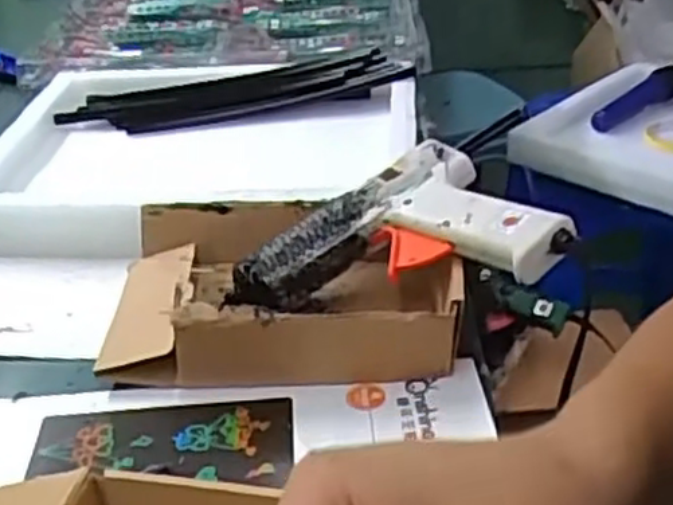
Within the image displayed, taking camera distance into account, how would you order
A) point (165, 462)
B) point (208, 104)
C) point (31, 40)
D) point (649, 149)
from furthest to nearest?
1. point (31, 40)
2. point (649, 149)
3. point (208, 104)
4. point (165, 462)

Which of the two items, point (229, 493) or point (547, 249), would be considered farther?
point (547, 249)

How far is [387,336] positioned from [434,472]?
26.4 cm

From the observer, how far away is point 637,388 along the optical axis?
0.990ft

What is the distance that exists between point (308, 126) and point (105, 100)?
0.19 m

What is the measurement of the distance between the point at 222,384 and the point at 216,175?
32.7 centimetres

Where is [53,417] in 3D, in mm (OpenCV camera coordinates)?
(-164, 95, 527)

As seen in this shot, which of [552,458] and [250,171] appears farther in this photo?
[250,171]

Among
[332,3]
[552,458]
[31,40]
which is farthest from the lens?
[31,40]

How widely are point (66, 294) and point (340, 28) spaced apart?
48.5cm

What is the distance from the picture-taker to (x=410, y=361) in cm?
52.6

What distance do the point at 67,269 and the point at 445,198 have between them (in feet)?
0.92

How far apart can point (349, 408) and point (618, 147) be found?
29.59 inches

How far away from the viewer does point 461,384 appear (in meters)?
0.52

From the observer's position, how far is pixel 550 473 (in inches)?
9.87

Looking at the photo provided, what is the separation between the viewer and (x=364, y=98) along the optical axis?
80.7 centimetres

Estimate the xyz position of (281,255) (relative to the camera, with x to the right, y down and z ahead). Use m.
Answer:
(-0.035, 0.002, 0.577)

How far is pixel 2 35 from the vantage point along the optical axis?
4.194 ft

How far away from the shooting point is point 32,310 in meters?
0.61

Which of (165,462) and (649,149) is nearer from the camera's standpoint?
(165,462)

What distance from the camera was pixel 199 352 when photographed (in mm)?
522

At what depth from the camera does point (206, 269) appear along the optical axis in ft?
2.09

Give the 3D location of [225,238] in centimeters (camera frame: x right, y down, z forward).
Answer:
(-7.7, -1.0, 63.5)
